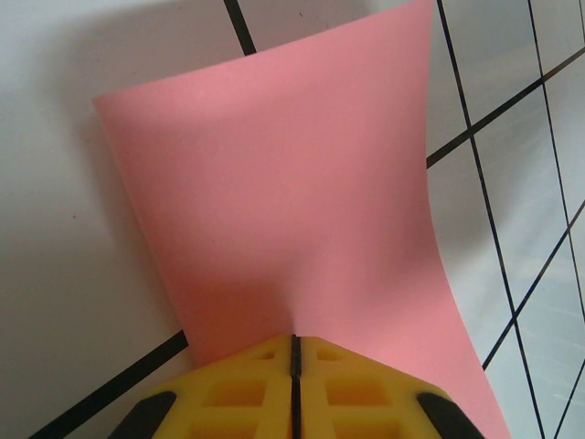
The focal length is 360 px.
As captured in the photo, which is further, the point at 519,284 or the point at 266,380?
the point at 519,284

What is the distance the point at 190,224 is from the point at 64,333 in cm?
3.1

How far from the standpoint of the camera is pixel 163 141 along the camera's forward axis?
7.5 centimetres

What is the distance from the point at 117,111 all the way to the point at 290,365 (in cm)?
6.1

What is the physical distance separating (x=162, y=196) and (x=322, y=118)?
50mm

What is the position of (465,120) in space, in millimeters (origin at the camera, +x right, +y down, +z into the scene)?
(76, -44, 157)

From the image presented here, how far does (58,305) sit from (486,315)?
0.171m

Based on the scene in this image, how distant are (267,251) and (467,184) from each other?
108 millimetres

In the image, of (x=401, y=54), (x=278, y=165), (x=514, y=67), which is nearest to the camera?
(x=278, y=165)

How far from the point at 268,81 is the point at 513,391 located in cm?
19.7

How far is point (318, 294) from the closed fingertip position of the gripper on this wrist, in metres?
0.018

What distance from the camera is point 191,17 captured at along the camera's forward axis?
81mm

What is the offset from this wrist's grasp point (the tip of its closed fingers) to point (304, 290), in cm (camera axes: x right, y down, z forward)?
(0.2, -1.5, 0.6)

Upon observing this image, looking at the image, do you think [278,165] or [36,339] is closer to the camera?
[36,339]

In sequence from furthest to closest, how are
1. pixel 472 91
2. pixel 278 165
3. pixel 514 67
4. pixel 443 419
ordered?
pixel 514 67
pixel 472 91
pixel 278 165
pixel 443 419

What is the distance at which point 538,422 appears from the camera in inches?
8.09

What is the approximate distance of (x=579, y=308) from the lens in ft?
0.834

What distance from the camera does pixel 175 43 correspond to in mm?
79

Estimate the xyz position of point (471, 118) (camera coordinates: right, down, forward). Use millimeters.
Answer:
(80, -46, 160)

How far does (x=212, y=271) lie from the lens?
3.26 inches

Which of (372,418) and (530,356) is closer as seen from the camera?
(372,418)

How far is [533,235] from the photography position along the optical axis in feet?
0.664

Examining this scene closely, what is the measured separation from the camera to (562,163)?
0.771ft

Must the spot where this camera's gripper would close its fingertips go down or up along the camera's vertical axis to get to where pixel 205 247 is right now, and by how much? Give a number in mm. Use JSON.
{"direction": "up", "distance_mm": 28}

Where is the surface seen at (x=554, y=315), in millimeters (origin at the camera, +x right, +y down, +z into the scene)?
(164, 58, 223)

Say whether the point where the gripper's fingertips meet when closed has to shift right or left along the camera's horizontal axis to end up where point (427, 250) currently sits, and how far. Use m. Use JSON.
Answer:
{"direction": "right", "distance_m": 0.050}

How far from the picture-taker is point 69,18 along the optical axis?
0.218 feet
